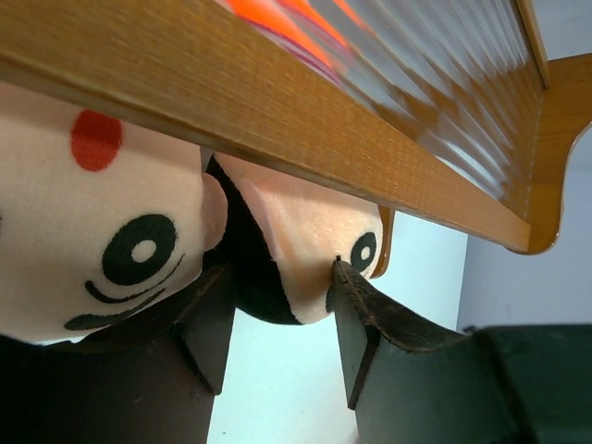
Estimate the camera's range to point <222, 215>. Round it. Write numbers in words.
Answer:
Thirteen centimetres
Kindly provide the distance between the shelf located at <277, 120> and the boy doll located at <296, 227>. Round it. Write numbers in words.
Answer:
Seven centimetres
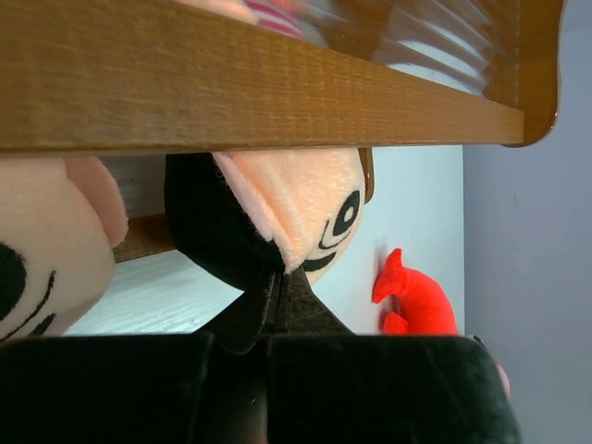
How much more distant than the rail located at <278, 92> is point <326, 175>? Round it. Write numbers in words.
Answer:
Seven centimetres
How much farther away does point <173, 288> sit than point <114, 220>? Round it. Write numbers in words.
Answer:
Eleven centimetres
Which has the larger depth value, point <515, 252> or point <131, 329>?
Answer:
Point <515, 252>
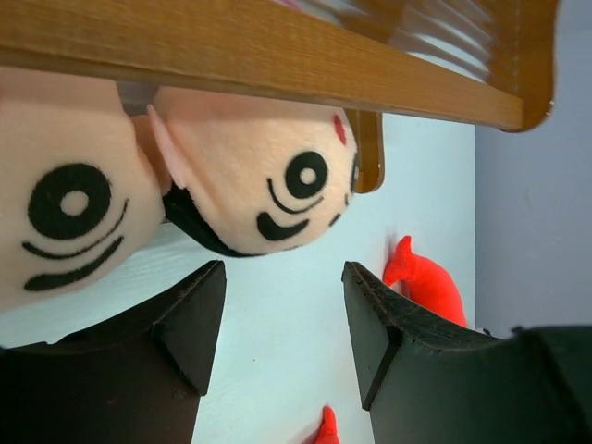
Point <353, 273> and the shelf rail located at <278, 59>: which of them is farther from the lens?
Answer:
Point <353, 273>
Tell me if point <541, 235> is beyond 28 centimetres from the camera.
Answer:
Yes
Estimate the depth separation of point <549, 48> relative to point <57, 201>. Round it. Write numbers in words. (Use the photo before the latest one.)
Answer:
Thirteen centimetres
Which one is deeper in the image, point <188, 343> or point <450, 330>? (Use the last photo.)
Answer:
Point <188, 343>
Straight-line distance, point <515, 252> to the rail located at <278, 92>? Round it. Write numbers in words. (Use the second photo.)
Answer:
Seventy-one centimetres
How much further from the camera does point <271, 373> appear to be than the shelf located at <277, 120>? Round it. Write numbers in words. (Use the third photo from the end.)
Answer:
Twenty-three centimetres
